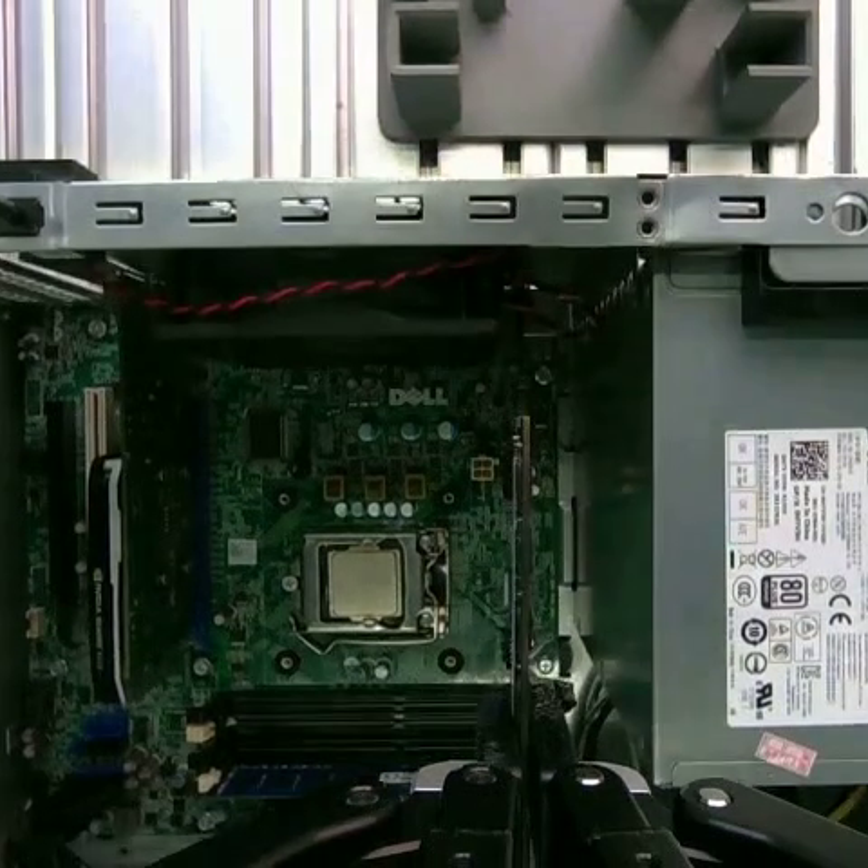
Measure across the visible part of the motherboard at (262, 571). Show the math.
Physical span ≈ 24.4 cm
Opposite edges: (29, 572), (558, 570)
Apparent span = sqrt((558 - 29)^2 + (572 - 570)^2) = 529 px
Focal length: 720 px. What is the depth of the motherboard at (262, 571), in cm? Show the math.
Depth = focal length * physical span / apparent span = 720 * 24.4 / 529 = 33.2 cm
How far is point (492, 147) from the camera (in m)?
0.338
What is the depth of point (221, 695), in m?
0.326
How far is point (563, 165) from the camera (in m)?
0.338
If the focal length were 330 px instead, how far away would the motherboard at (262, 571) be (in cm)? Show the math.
Depth = focal length * physical span / apparent span = 330 * 24.4 / 529 = 15.2 cm
